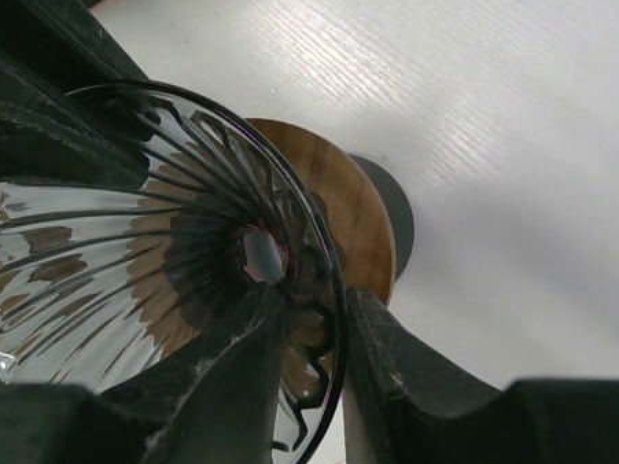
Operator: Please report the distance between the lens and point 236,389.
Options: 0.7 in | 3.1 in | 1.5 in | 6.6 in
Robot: 3.1 in
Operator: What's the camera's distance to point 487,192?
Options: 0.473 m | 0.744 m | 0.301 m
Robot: 0.301 m
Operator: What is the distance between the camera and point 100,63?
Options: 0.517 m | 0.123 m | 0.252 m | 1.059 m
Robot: 0.123 m
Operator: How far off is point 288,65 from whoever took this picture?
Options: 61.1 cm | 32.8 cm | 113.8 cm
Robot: 32.8 cm
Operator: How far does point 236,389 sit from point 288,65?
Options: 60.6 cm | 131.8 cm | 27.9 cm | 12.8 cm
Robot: 27.9 cm
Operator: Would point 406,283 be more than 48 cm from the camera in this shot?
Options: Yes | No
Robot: No
